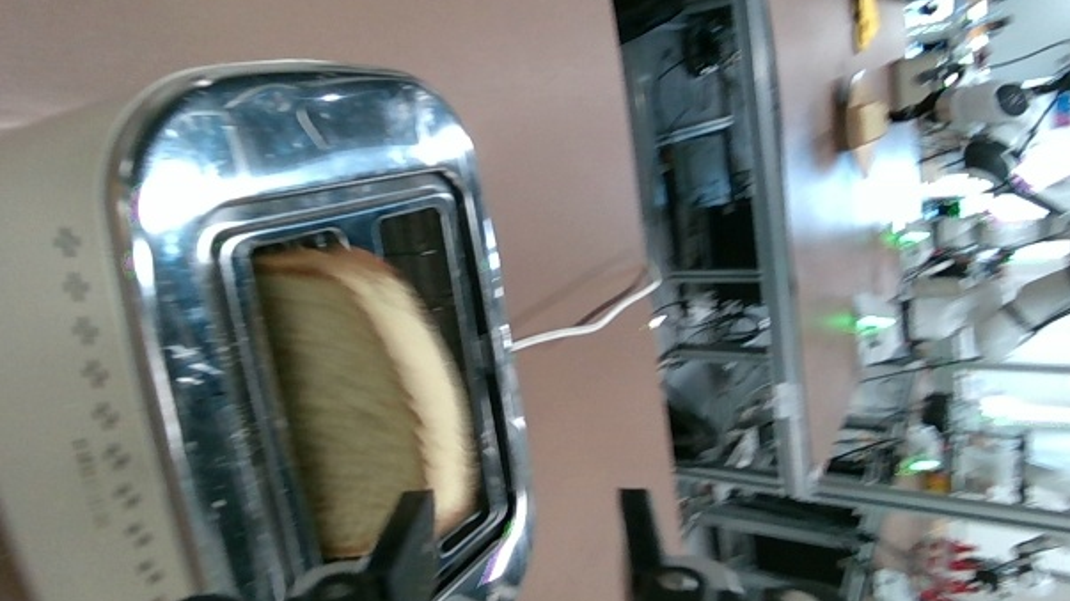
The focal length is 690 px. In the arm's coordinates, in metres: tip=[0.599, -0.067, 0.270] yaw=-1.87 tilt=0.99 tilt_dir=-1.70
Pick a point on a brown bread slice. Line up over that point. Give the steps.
Brown bread slice: at (364, 398)
Going straight down, the gripper lands at: (293, 471)
Error right in the image ≈ 0.012 m
Error up in the image ≈ 0.023 m
Image right, in the arm's axes = (cos(yaw), sin(yaw)) = (cos(-1.87), sin(-1.87)) = (-0.295, -0.956)
Image up, in the arm's axes = (-sin(yaw), cos(yaw)) = (0.956, -0.295)
Move = error right × image right + error up × image up = 0.012 × (-0.295, -0.956) + 0.023 × (0.956, -0.295) = (0.018, -0.018) m
New position = tip + move = (0.599, -0.067) + (0.018, -0.018) = (0.617, -0.085) m
Length of the move = √(0.018² + (-0.018)²) = 0.025 m
Already lined up (within 0.02 m)? 0.025 ≥ 0.02, so no
